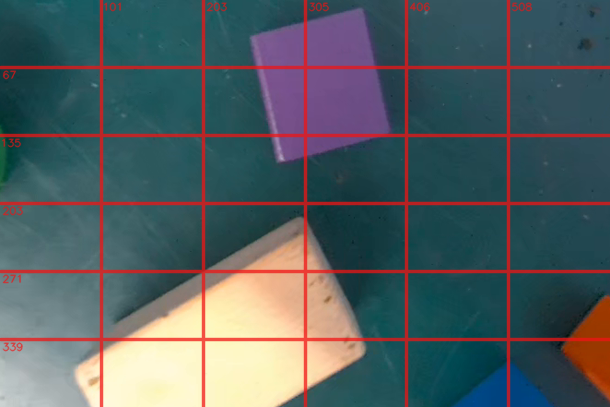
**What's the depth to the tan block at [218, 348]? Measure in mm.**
~135 mm

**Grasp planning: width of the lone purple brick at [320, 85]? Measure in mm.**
~28 mm

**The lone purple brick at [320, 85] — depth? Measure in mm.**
~150 mm

